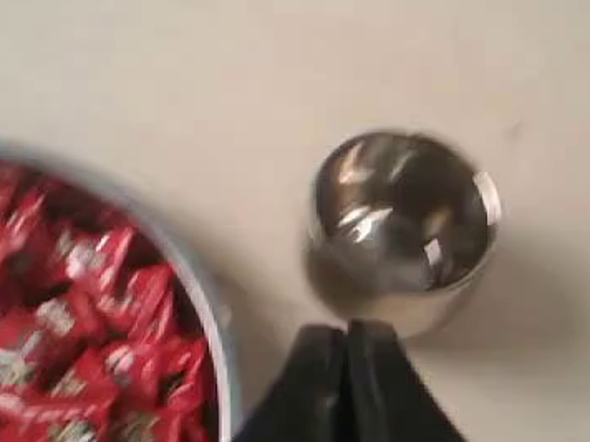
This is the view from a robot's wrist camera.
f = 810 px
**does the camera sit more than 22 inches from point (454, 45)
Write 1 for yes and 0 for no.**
0

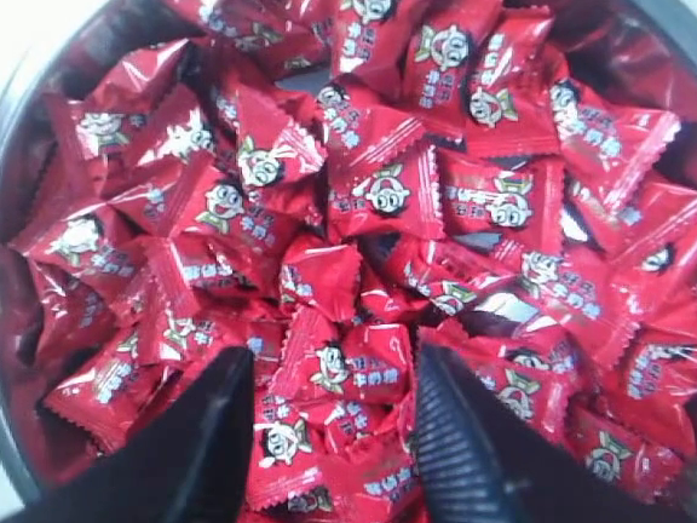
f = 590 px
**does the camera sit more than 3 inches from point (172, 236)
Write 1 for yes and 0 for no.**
1

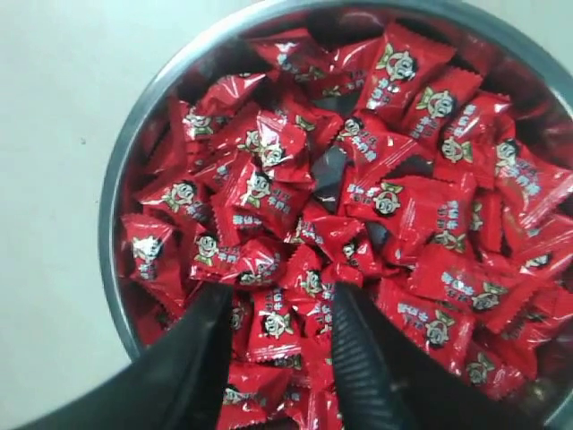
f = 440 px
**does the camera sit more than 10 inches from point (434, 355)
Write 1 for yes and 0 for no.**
0

